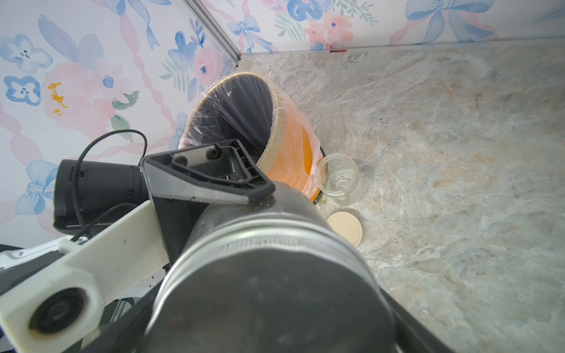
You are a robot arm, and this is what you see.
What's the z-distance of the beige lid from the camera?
~45.3 centimetres.
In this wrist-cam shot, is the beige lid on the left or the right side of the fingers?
Right.
